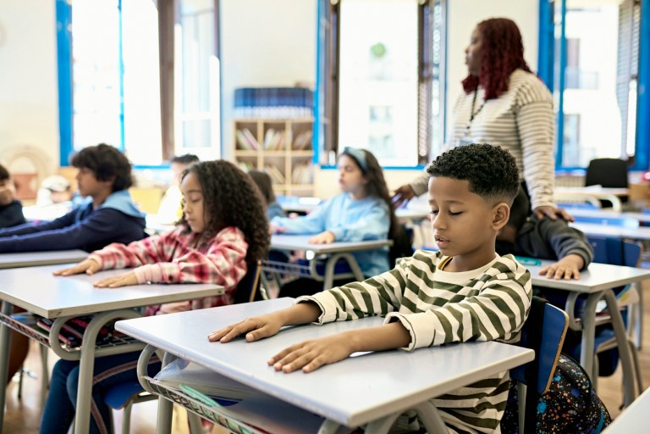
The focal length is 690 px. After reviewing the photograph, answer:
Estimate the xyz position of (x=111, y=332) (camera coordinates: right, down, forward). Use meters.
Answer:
(-0.59, 0.32, 1.89)

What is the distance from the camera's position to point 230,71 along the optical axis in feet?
23.9

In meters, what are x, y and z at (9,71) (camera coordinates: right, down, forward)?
(-2.72, -1.25, 5.91)

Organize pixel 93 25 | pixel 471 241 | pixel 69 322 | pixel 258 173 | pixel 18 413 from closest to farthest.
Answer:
pixel 471 241 → pixel 69 322 → pixel 18 413 → pixel 258 173 → pixel 93 25

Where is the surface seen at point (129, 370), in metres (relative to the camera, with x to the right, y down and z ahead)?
(-0.52, 0.41, 1.84)

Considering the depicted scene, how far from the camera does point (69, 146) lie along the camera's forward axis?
6344 mm

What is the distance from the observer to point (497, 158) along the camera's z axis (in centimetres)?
139

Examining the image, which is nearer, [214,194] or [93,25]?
[214,194]

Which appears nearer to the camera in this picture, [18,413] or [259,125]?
[18,413]

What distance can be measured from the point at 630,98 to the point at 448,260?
7212 millimetres

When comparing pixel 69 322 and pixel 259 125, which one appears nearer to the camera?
pixel 69 322

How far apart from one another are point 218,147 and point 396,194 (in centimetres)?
446

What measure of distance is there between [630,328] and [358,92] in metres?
5.00

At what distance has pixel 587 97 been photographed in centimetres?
803

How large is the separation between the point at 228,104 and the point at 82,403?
5.87m

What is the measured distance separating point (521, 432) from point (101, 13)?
20.4 feet

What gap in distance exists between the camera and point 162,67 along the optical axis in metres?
7.08

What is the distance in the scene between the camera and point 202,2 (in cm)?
711

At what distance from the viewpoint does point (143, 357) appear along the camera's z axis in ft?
4.58

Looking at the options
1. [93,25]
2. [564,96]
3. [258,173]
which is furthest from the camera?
[564,96]

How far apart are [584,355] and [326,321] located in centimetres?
110

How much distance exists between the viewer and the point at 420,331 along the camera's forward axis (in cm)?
117

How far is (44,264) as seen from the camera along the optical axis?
248 cm
